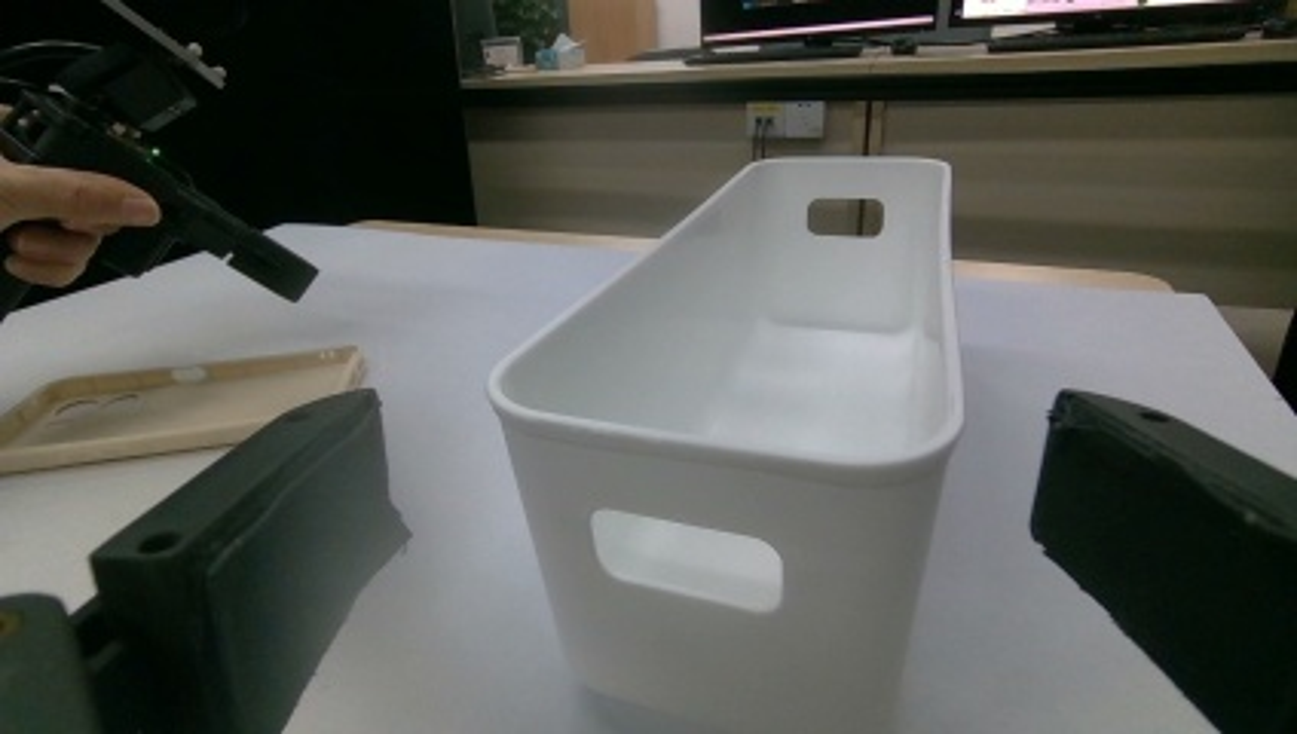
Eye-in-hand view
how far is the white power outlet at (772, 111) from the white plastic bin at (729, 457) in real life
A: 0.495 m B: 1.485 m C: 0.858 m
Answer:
B
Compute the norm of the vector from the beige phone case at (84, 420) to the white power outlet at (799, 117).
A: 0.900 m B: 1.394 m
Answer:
B
